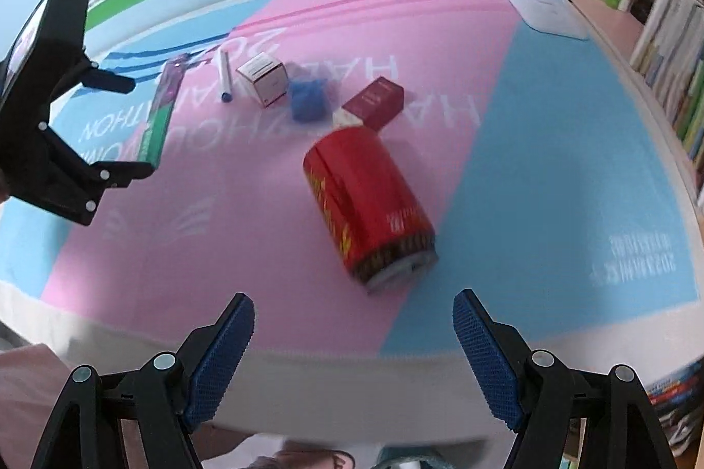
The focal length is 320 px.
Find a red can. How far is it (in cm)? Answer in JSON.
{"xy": [370, 210], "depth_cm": 18.8}
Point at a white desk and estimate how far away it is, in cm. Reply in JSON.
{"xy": [298, 357], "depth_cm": 21.8}
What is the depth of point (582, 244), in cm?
22.1
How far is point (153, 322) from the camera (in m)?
0.239
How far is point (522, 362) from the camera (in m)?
0.072
